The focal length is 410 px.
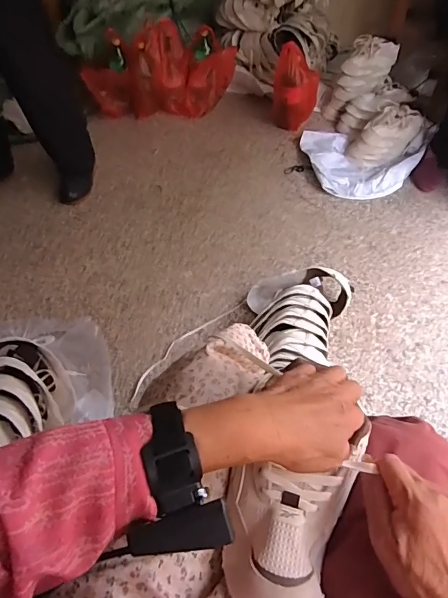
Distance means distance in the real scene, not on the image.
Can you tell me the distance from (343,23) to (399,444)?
1.984 m

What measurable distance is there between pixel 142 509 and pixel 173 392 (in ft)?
0.583

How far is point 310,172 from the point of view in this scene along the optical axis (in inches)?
54.76

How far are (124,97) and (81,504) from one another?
1.566m

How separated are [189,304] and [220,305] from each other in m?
0.077

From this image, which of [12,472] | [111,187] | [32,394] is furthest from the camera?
[111,187]

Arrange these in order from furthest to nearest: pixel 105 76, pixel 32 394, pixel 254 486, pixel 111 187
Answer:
pixel 105 76 → pixel 111 187 → pixel 32 394 → pixel 254 486

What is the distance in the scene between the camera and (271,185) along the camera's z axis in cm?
134.9

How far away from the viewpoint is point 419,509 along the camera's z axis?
311 millimetres

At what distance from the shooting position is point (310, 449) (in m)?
0.308

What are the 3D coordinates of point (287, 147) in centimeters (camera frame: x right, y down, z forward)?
(22.6, -53.8, 147.6)

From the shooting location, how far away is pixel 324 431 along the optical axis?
1.040 feet

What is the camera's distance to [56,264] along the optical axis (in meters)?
1.103

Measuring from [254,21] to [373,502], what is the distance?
71.01 inches

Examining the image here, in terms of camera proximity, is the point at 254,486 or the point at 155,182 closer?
the point at 254,486

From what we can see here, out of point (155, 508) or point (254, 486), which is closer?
point (155, 508)

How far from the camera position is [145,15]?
1.480 m

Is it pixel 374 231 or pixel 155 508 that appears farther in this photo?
pixel 374 231

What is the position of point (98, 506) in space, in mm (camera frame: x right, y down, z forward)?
(-77, 127, 253)

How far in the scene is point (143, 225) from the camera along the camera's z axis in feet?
3.954

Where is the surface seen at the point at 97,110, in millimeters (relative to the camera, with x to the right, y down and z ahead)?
(-474, -705, 1552)

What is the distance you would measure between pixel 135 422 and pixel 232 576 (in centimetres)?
18.6

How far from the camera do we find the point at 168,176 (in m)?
1.364
